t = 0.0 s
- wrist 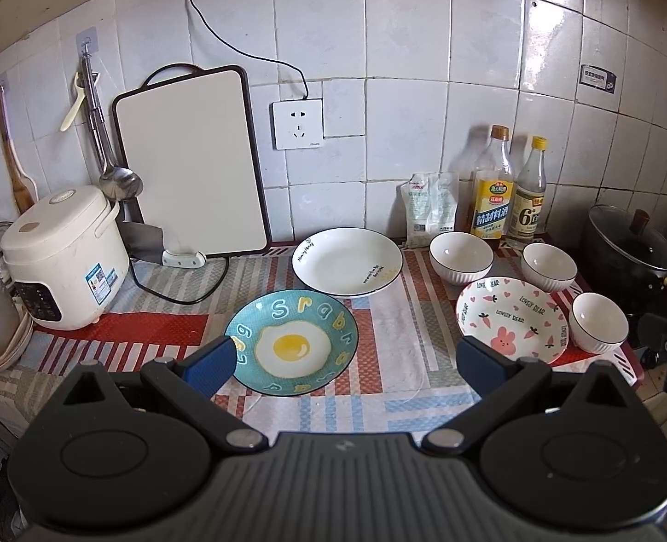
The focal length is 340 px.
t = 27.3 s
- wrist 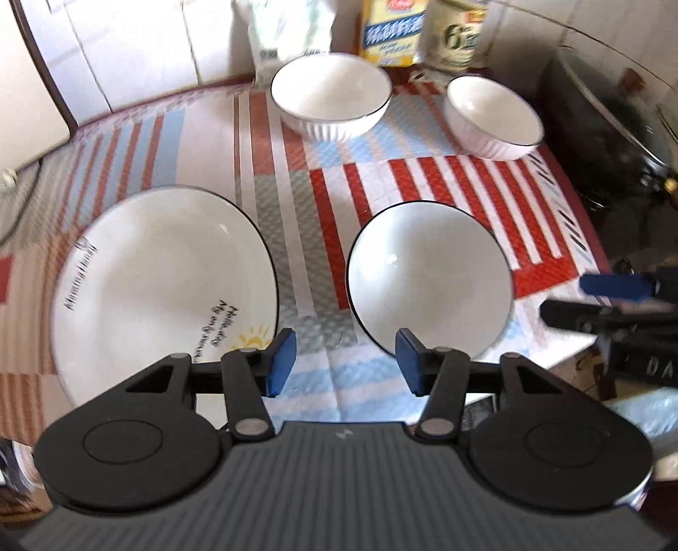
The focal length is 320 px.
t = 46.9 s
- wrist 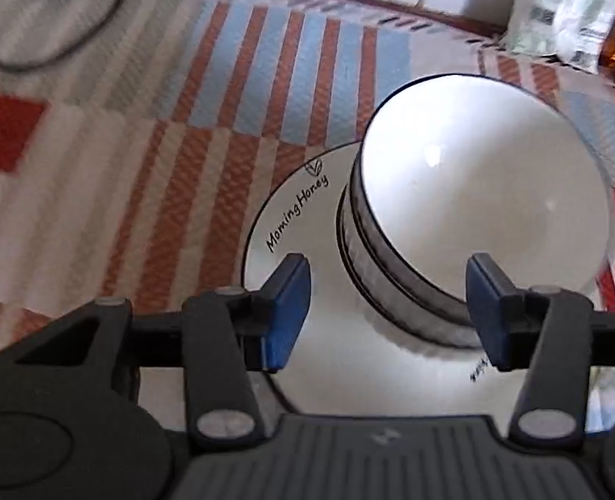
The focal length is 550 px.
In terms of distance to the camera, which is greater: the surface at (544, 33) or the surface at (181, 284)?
Between the surface at (544, 33) and the surface at (181, 284), the greater distance from the camera belongs to the surface at (544, 33).
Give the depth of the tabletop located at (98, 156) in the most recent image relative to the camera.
The tabletop located at (98, 156) in the most recent image has a depth from the camera of 13.0 inches.
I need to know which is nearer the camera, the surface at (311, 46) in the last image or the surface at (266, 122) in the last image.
Between the surface at (266, 122) in the last image and the surface at (311, 46) in the last image, the nearer to the camera turns out to be the surface at (266, 122) in the last image.
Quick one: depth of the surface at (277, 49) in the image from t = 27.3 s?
From where the picture was taken, the surface at (277, 49) in the image from t = 27.3 s is about 11.9 inches away.
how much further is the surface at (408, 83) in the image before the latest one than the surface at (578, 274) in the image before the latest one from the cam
The depth of the surface at (408, 83) in the image before the latest one exceeds that of the surface at (578, 274) in the image before the latest one by 4.0 inches.
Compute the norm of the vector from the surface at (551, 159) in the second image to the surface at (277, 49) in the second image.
The Euclidean distance from the surface at (551, 159) in the second image to the surface at (277, 49) in the second image measures 14.8 inches.
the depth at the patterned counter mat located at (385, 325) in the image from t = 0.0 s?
The range from the camera to the patterned counter mat located at (385, 325) in the image from t = 0.0 s is 20.9 inches.
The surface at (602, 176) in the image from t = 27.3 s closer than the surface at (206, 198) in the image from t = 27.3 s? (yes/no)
No
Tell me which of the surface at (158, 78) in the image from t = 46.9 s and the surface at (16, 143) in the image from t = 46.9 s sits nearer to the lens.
Checking the surface at (158, 78) in the image from t = 46.9 s against the surface at (16, 143) in the image from t = 46.9 s, the one with less depth is the surface at (16, 143) in the image from t = 46.9 s.
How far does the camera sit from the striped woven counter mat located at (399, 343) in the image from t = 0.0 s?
The estimated depth of the striped woven counter mat located at (399, 343) in the image from t = 0.0 s from the camera is 19.7 inches.
